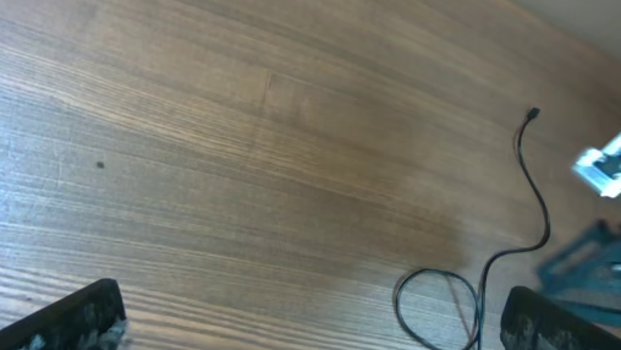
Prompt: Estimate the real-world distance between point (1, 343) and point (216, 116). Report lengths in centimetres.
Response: Estimated: 31.2 centimetres.

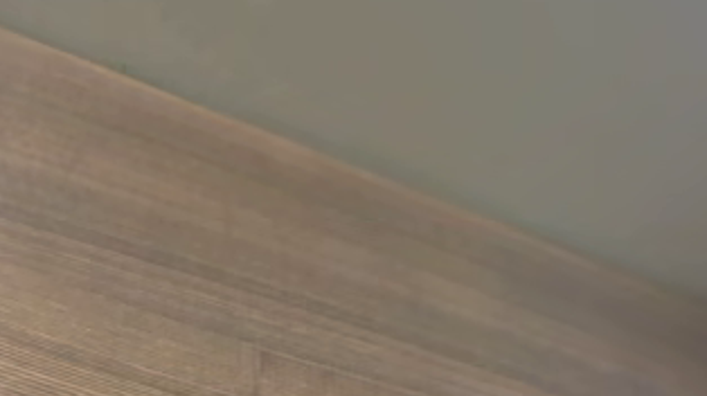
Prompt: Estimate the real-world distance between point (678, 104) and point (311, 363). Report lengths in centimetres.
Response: Estimated: 44.9 centimetres.

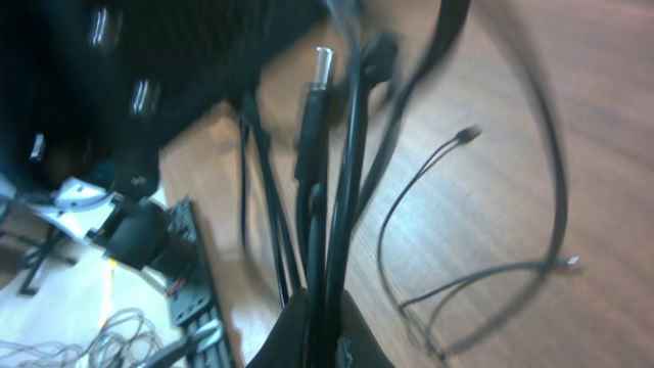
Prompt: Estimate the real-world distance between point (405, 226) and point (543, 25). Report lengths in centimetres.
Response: Estimated: 41.4 centimetres.

